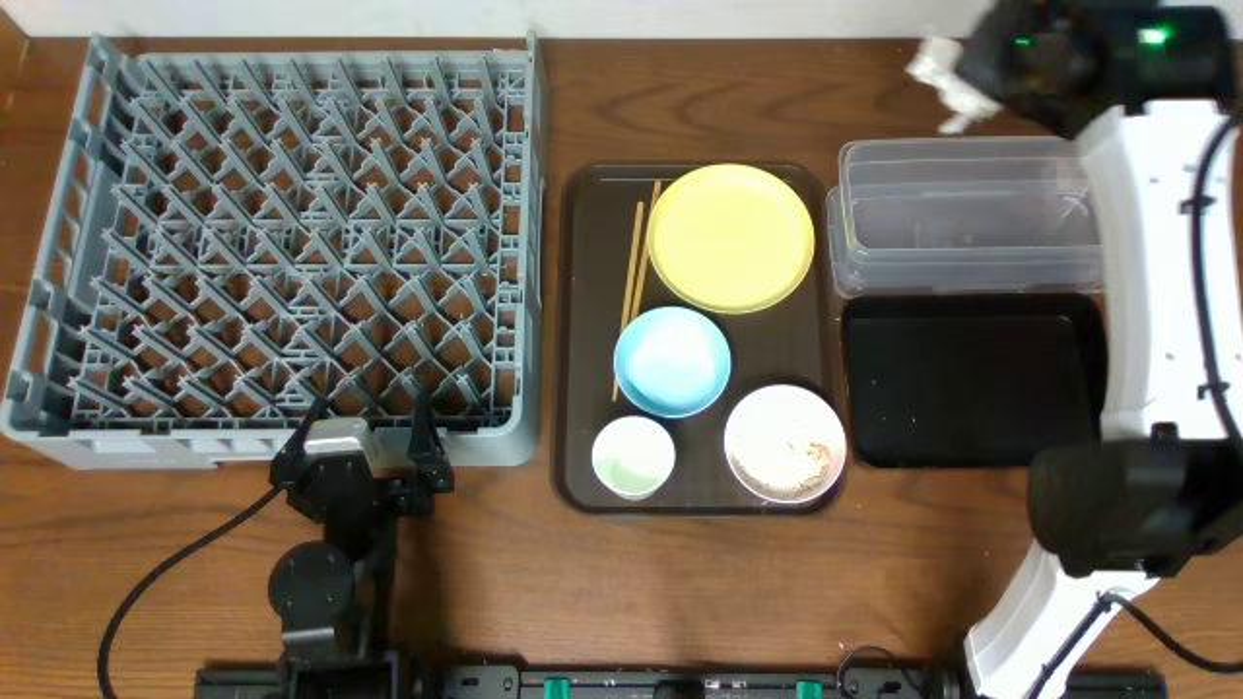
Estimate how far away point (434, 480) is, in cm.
73.0
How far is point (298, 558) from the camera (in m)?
0.599
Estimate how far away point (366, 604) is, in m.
0.625
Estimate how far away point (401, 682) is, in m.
0.648
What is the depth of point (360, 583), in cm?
60.8
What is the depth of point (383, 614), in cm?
66.7
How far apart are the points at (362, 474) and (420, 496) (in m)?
0.049
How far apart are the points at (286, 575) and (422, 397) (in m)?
0.197
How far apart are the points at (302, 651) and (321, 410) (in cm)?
22.6
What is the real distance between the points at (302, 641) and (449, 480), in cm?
19.4
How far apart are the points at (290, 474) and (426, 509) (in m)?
0.111
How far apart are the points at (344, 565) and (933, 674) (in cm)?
47.0
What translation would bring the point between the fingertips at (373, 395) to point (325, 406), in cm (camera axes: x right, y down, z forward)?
-4.2, 1.0, 0.1
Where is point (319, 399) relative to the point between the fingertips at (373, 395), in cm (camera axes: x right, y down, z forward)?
-4.3, 0.3, -1.1
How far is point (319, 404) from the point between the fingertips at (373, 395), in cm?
4.5
